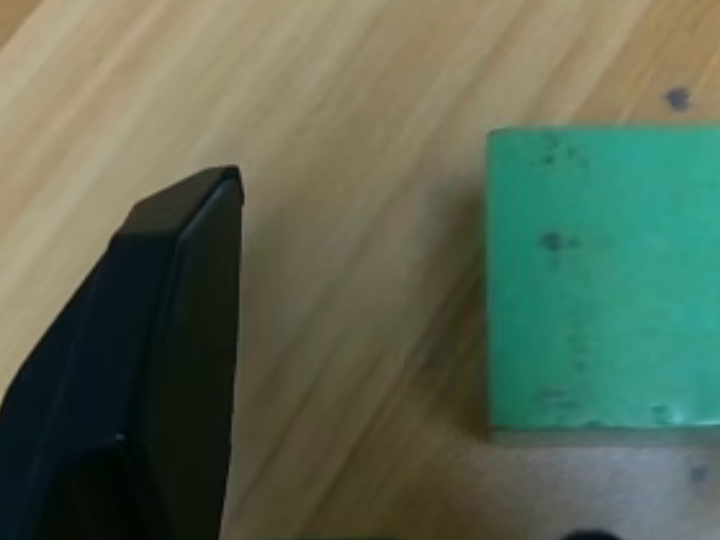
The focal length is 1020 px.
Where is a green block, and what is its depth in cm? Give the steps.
Pixel: (646, 284)
Edges: (647, 128), (653, 436)
Size in pixels = √((653 - 647)² + (436 - 128)²) = 308 px
True size ≈ 4.0 cm
Distance from the camera = focal length · true size / size in pixels = 1020 · 4.0 / 308 = 13.2 cm
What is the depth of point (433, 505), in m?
0.162
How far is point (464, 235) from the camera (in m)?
0.176
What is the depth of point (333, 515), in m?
0.162
